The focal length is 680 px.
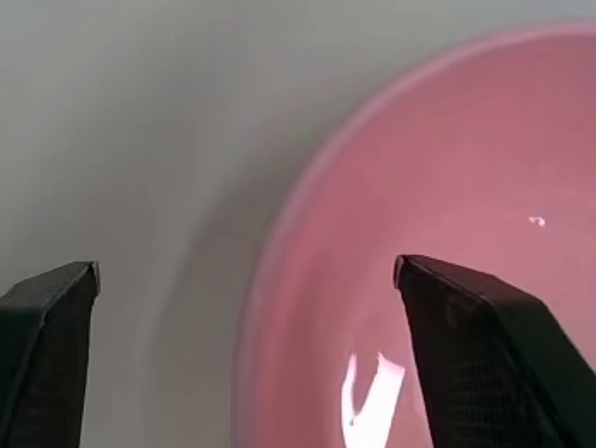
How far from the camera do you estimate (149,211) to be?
0.526ft

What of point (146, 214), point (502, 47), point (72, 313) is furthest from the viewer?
point (146, 214)

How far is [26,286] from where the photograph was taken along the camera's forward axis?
0.085m

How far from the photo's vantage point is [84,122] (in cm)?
16.2

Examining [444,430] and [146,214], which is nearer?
[444,430]

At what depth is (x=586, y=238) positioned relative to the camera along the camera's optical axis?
0.528 ft

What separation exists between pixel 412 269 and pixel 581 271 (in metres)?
0.076

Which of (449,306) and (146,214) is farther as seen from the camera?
(146,214)

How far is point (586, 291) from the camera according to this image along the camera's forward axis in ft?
0.524

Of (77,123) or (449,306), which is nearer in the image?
(449,306)

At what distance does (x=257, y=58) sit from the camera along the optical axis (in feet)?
0.574

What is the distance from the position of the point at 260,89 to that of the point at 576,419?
125 millimetres

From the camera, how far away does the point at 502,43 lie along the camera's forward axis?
0.404 feet

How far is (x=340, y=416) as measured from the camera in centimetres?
13.4

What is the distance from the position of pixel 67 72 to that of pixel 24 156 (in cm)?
2.4

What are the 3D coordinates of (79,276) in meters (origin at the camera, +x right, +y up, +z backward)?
(-0.030, -0.007, -0.091)

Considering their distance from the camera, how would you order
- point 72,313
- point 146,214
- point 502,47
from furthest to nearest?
point 146,214
point 502,47
point 72,313

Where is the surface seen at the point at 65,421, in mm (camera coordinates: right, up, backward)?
(-27, -23, -77)

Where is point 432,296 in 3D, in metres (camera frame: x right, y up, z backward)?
(0.018, -0.010, -0.094)

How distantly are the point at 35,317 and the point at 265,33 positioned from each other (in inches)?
4.83

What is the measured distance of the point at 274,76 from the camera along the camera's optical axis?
0.174 meters

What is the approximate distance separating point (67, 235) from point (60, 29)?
53 millimetres
